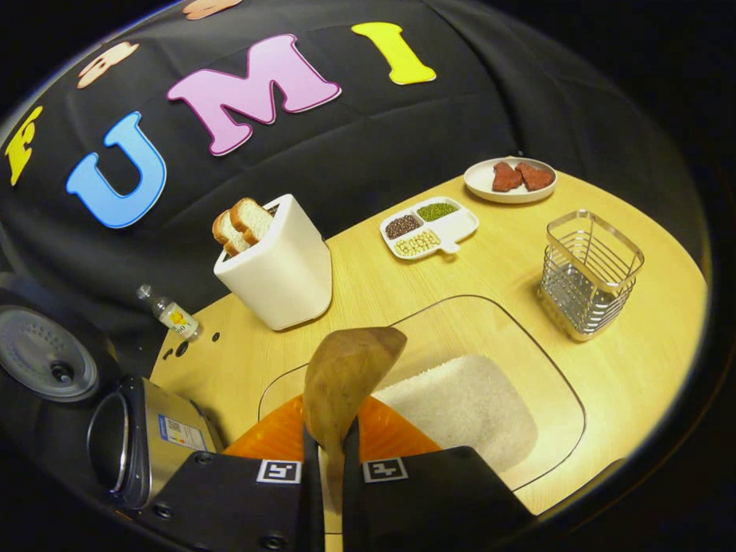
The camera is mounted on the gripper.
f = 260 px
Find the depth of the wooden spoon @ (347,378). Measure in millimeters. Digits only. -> 87
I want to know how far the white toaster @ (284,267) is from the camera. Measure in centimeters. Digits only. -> 32.4
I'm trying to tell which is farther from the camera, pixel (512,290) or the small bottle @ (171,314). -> small bottle @ (171,314)
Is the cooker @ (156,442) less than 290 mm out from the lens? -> Yes.
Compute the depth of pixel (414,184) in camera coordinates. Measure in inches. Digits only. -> 26.5
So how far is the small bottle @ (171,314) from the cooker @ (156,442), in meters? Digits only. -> 0.406
